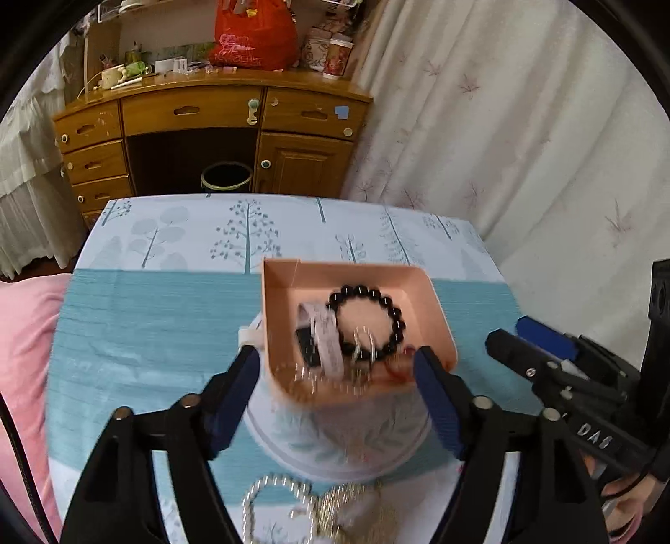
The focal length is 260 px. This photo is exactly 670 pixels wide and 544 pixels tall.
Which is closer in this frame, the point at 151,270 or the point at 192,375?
the point at 192,375

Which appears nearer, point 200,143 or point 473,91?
point 473,91

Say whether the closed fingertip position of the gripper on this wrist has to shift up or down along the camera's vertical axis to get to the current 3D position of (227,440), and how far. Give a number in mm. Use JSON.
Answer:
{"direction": "down", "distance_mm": 17}

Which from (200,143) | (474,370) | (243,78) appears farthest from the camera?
(200,143)

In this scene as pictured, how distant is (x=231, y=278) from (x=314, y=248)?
0.352ft

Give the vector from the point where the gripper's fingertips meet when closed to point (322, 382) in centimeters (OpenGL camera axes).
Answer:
(-1.0, -5.2, -8.5)

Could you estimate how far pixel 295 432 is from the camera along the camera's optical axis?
0.191 metres

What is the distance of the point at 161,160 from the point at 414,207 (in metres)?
1.100

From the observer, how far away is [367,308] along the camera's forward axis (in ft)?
0.918

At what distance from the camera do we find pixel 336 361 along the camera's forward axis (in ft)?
0.624

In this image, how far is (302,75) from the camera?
0.684m

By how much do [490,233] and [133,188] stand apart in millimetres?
1163

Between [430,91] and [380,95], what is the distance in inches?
10.69

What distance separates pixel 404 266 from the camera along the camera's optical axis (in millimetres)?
270

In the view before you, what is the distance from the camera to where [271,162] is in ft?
2.687

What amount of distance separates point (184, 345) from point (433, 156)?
0.624m

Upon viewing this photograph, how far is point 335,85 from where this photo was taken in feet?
2.246

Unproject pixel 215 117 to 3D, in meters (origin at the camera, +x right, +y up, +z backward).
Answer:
(-0.371, 0.522, -0.620)

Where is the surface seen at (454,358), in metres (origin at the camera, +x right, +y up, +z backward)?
(0.115, -0.071, -0.219)

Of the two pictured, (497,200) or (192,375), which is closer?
(192,375)

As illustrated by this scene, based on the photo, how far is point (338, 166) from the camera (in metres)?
0.891

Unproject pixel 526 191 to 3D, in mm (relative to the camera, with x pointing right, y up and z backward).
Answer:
(370, 176, -367)

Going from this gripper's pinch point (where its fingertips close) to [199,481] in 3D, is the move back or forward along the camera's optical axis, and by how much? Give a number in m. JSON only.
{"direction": "back", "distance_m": 0.089}

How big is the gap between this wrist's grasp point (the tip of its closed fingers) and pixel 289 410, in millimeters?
109

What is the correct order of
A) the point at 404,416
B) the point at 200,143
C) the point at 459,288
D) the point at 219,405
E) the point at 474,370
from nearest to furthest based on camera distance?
the point at 219,405, the point at 404,416, the point at 474,370, the point at 459,288, the point at 200,143

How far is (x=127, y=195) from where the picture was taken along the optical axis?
2.374 feet

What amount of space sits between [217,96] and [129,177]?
45.9cm
